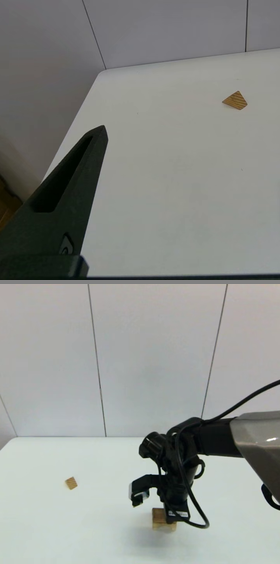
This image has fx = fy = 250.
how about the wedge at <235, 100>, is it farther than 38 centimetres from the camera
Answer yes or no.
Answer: yes
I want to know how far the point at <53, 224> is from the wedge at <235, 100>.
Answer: 48.1 centimetres
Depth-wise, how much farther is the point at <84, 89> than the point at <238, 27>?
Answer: 18.8 centimetres
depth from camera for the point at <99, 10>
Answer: 65.5 centimetres
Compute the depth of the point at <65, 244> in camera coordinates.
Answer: 7.6 centimetres
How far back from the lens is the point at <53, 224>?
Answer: 7.2 centimetres
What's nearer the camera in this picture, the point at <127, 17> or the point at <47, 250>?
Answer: the point at <47, 250>
